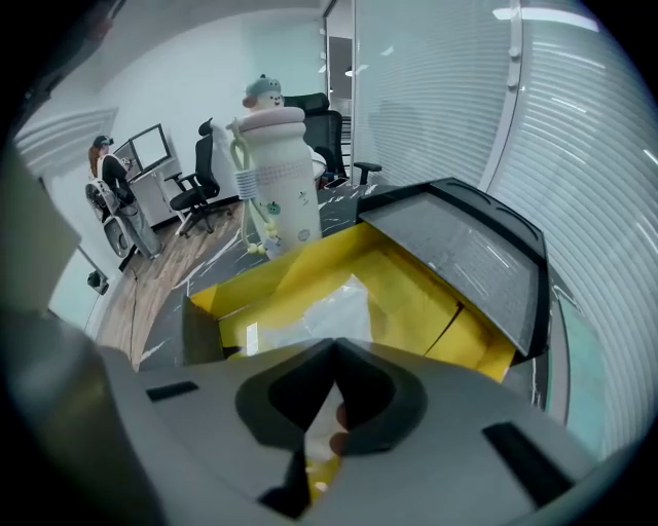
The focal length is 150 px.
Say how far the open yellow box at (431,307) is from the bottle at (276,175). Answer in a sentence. I'd say 0.194 metres.
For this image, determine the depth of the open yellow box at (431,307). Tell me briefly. Roughly 0.142 metres from the viewpoint.
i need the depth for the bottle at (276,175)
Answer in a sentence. The depth is 0.116 metres.
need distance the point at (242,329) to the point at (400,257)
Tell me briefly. Close to 0.201 metres.
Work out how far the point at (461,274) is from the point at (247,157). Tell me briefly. Approximately 0.196 metres.
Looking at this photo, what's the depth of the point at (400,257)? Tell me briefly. 0.190 metres or so.
